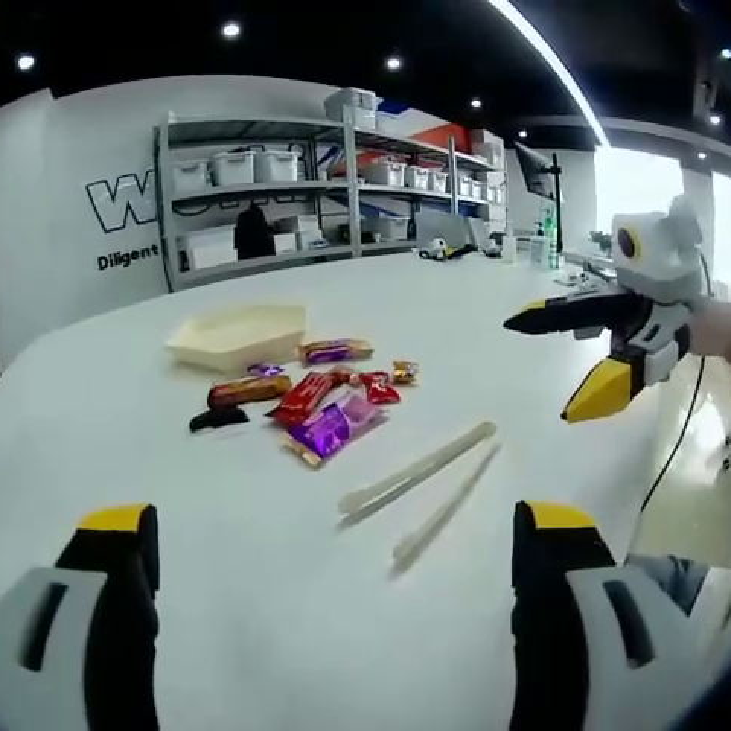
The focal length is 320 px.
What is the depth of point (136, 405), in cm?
31.2
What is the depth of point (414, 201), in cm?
323.6
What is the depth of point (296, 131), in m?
2.237
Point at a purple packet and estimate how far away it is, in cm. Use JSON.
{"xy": [344, 419], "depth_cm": 24.8}
